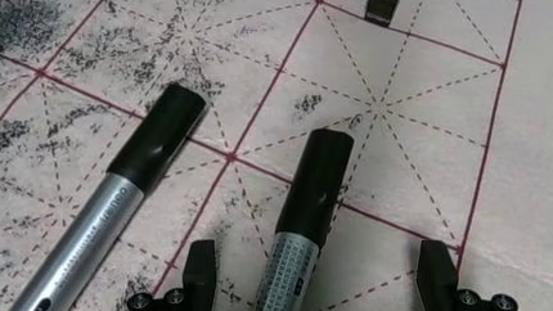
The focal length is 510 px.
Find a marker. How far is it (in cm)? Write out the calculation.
Location: (135, 172)
Edges: (59, 241), (97, 268)
Size in pixels = sqrt((97 - 59)^2 + (268 - 241)^2) = 47 px
True size: about 1.6 cm
Distance from the camera = focal length * true size / size in pixels = 510 * 1.6 / 47 = 17.4 cm
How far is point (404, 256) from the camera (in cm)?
19.2
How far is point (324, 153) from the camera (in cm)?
19.7
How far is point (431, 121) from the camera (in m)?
0.226
